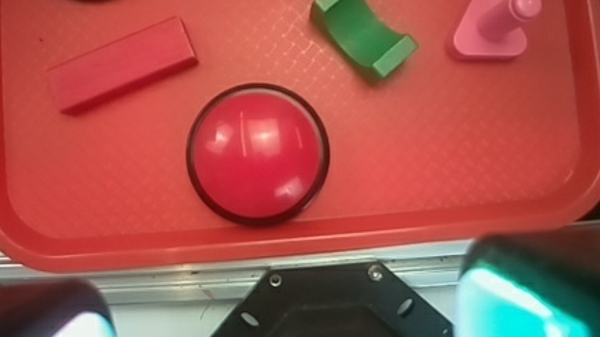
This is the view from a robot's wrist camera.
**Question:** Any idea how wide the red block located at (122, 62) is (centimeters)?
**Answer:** The red block located at (122, 62): about 3 centimeters.

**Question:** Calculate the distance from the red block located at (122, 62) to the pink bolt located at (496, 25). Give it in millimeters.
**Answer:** It's about 228 millimeters.

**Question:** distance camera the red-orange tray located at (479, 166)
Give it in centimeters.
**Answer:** Maybe 29 centimeters.

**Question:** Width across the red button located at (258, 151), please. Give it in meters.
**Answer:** It's about 0.08 meters across.

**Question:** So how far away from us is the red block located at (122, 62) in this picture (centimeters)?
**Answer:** That's 27 centimeters.

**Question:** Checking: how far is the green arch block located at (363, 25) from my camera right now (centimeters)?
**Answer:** 28 centimeters or so.

